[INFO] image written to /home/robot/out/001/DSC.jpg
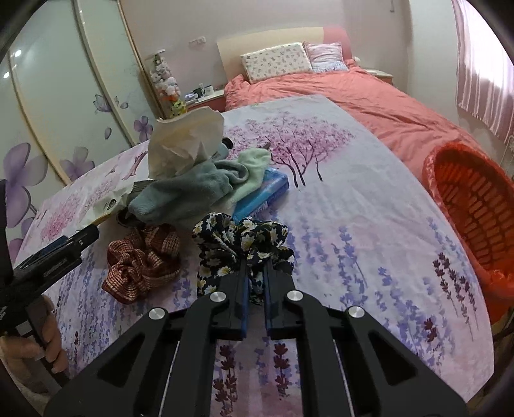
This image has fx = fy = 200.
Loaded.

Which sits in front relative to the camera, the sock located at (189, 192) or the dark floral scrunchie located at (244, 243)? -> dark floral scrunchie
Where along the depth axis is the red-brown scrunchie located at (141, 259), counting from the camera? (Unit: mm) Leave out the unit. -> 142
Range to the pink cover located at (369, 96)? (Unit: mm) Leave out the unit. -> 1025
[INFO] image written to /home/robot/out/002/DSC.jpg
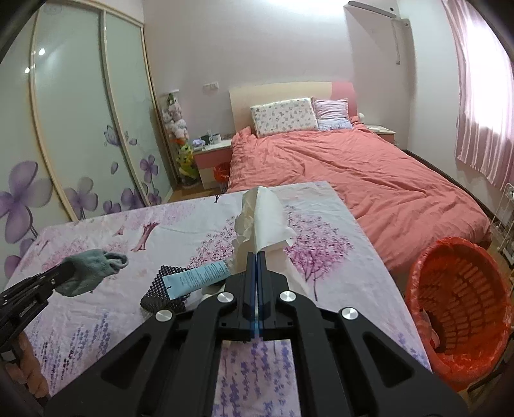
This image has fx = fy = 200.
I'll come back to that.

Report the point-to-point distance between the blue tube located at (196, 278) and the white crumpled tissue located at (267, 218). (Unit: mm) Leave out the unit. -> 155
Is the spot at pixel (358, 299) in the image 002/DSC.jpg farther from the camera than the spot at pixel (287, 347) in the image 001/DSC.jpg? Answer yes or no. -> Yes.
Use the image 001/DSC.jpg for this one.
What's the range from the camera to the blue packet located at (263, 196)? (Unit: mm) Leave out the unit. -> 178
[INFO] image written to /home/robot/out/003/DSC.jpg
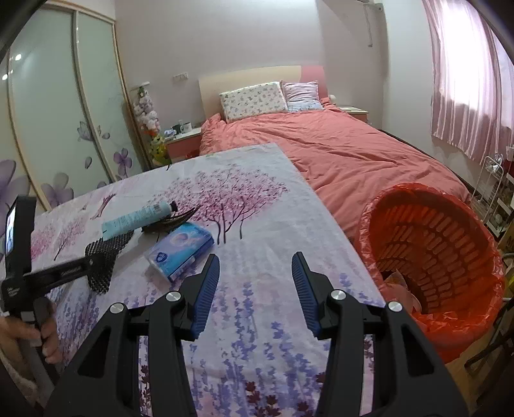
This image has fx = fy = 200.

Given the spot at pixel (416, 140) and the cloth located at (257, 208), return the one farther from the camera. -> spot at pixel (416, 140)
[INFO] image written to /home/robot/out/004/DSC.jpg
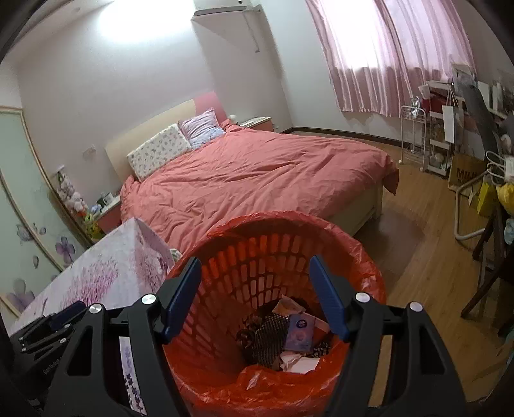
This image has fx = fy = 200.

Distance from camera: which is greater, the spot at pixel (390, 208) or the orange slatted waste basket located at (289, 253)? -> spot at pixel (390, 208)
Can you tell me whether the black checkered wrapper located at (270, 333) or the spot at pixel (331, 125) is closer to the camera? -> black checkered wrapper located at (270, 333)
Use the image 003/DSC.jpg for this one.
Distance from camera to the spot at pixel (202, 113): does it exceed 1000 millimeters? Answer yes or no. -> Yes.
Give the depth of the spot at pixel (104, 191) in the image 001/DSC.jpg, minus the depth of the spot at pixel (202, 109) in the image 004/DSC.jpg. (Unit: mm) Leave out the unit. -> -1786
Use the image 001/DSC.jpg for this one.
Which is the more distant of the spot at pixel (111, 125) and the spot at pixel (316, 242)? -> spot at pixel (111, 125)
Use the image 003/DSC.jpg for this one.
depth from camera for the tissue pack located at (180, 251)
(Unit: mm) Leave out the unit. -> 206
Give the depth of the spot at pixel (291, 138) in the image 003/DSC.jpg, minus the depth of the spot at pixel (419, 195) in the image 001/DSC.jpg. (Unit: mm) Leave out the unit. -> 1118
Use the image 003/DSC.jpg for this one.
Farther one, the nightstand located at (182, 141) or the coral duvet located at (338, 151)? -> nightstand
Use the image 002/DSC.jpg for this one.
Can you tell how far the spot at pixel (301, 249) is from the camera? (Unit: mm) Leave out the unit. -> 305
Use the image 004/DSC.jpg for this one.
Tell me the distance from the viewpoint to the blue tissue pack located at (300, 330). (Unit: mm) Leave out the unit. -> 314
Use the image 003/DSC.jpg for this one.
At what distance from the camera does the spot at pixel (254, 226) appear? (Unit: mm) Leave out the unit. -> 252
